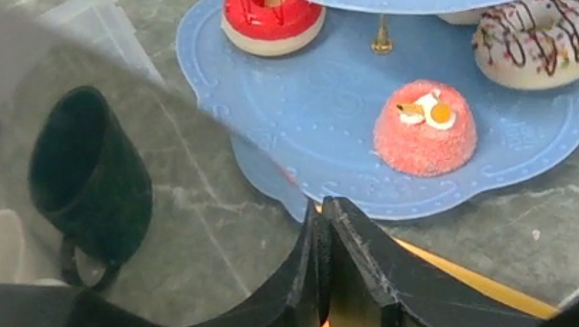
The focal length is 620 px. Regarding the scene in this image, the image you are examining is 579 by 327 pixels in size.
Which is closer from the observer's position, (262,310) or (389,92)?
(262,310)

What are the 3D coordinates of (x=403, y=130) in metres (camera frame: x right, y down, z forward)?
(0.061, -0.018, 0.339)

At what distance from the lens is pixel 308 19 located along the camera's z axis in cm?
39.6

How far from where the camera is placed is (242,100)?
0.391 metres

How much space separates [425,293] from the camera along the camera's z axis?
0.274 ft

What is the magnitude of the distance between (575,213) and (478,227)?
0.050 metres

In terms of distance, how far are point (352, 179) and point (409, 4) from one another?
4.71 inches

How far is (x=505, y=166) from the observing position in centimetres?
34.4

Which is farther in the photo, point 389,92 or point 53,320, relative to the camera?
point 389,92

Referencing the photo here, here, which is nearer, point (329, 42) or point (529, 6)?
point (529, 6)

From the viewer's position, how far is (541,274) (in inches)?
12.68

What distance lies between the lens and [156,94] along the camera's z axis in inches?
15.77

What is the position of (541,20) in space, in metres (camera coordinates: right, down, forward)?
(0.135, -0.077, 0.337)

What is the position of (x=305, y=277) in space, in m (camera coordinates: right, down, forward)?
(0.002, 0.018, 0.101)

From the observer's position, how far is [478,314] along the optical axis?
7.3cm

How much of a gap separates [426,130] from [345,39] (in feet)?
0.355

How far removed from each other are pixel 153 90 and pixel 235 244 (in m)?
0.123

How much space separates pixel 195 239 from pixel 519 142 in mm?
189

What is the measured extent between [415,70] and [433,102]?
61 mm

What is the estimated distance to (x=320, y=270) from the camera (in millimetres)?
113

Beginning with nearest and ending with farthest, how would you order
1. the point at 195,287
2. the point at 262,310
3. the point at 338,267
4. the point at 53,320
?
1. the point at 53,320
2. the point at 262,310
3. the point at 338,267
4. the point at 195,287

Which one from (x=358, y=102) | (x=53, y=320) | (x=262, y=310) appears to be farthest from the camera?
(x=358, y=102)

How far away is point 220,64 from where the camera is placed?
404 mm
